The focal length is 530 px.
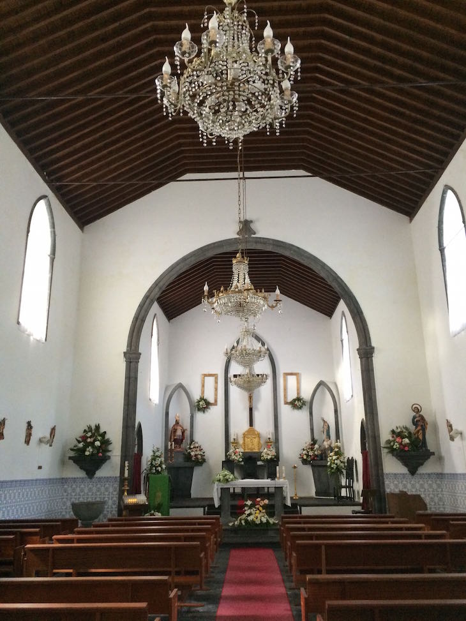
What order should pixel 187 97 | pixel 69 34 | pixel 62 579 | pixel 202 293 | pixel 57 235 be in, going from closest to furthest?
pixel 62 579, pixel 187 97, pixel 69 34, pixel 57 235, pixel 202 293

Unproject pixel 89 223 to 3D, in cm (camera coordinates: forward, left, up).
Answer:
(1266, 345, 208)

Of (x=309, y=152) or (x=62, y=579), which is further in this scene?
(x=309, y=152)

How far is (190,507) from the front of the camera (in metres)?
14.1

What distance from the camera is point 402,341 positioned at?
1164 centimetres

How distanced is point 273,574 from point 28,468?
4.71 m

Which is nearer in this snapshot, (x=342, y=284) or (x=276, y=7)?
(x=276, y=7)

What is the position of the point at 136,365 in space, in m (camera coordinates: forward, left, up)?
(11.77, 2.16, -1.22)

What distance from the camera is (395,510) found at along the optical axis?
32.6ft

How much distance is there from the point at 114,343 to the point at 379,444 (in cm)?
616

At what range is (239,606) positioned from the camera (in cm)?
560

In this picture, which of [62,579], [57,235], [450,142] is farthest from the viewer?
[57,235]

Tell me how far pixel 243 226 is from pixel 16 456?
6939mm

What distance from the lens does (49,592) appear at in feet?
10.4

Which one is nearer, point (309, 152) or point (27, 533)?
point (27, 533)

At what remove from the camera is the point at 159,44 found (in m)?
8.45

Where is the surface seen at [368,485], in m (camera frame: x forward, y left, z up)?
(12.70, -3.25, -4.21)

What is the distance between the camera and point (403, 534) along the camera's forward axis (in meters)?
5.37

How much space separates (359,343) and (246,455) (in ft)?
21.7

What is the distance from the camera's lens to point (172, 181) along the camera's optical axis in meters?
12.5

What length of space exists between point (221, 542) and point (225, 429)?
285 inches

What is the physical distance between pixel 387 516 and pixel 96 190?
28.2ft

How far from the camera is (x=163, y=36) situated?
27.0ft
